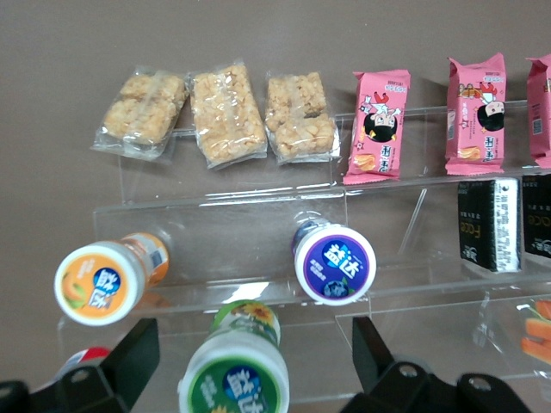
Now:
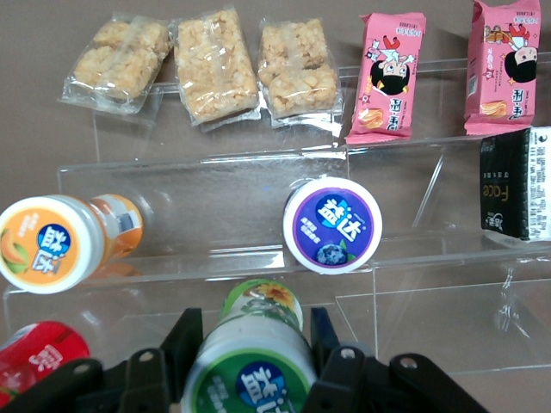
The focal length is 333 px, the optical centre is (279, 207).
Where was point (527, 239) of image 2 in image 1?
[495, 271]
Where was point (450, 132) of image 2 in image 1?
[434, 168]
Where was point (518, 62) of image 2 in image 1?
[488, 114]
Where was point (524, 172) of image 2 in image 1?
[491, 215]
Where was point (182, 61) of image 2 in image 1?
[198, 110]
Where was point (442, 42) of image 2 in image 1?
[425, 89]
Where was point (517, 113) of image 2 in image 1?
[489, 156]
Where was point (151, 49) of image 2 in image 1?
[171, 100]
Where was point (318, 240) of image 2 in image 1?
[324, 278]
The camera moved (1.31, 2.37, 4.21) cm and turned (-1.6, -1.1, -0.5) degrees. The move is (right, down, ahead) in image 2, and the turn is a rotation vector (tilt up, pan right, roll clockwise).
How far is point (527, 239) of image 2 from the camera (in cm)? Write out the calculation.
In image 1: (495, 271)
Lens distortion: small
Corrected for the turn = (495, 271) rotated by (1.6, 1.1, 0.5) degrees = (503, 264)
Parallax in y = 264 − 239 = 25 px
Pixels from centre = 264 − 207 = 57 px
Depth = (focal length × move down − pixels from centre × move ahead) ÷ parallax = (333 × 2.37 − 57 × 4.21) ÷ 25 = (789.21 − 239.97) ÷ 25 = 549.24 ÷ 25 = 22.0 cm
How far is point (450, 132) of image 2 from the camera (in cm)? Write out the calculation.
In image 1: (434, 168)
Lens distortion: small
Corrected for the turn = (434, 168) rotated by (1.6, 1.1, 0.5) degrees = (443, 160)
Parallax in y = 160 − 132 = 28 px
Pixels from centre = 160 − 207 = -47 px
Depth = (focal length × move down − pixels from centre × move ahead) ÷ parallax = (333 × 2.37 − (-47) × 4.21) ÷ 28 = (789.21 − (-197.87)) ÷ 28 = 987.08 ÷ 28 = 35.3 cm
